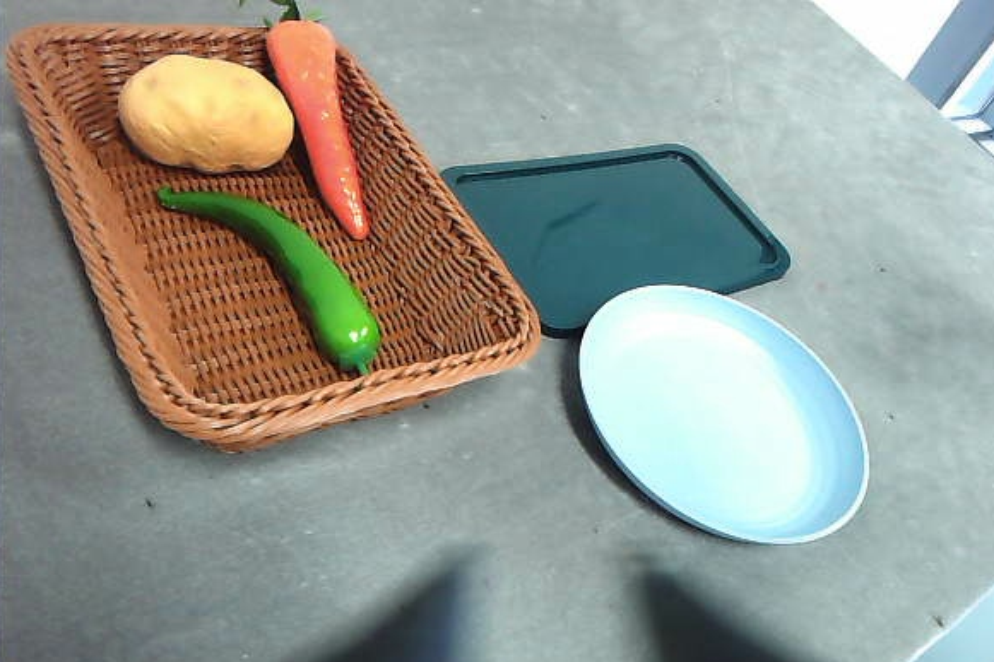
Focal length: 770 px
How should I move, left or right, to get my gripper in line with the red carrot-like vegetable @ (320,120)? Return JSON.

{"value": "left"}

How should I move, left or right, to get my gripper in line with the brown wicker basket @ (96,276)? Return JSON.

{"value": "left"}

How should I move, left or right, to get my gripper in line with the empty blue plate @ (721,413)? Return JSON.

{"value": "right"}

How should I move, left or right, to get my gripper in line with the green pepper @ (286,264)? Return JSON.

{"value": "left"}

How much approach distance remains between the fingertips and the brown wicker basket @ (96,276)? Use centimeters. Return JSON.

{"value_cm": 22.5}

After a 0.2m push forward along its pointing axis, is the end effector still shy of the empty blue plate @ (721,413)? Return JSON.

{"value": true}

